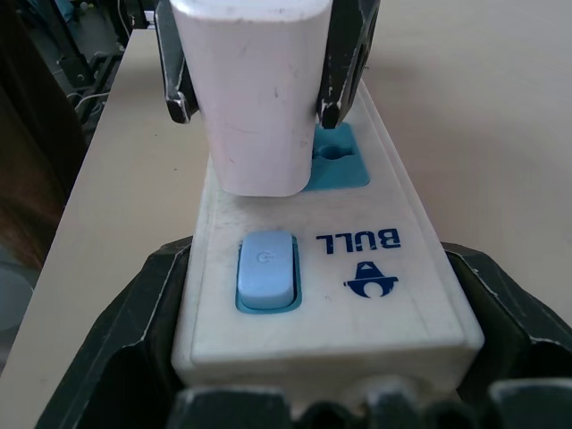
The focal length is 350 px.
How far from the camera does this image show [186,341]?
63mm

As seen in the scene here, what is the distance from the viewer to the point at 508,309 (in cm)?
6.2

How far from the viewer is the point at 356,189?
8.9 cm

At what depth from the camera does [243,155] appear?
78 millimetres

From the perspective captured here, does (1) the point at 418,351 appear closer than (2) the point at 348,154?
Yes

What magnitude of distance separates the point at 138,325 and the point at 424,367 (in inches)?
2.06

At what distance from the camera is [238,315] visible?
0.066 m

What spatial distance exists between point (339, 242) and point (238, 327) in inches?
1.11

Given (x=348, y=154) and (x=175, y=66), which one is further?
(x=348, y=154)

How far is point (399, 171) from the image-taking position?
9.5 cm

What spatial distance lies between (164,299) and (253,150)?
3.6cm

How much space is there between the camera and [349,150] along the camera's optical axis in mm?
103

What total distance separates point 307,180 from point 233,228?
2.3 centimetres

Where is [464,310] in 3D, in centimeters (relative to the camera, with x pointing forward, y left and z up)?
(6.5, -3.4, -1.8)

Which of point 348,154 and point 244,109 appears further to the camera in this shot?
point 348,154

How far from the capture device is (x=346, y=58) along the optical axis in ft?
0.234

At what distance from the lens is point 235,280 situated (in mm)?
72

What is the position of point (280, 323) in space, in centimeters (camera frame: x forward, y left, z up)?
(6.5, 0.0, -2.0)

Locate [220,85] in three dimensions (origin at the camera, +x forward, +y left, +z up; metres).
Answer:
(0.065, 0.011, 0.024)

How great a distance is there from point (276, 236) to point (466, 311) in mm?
39
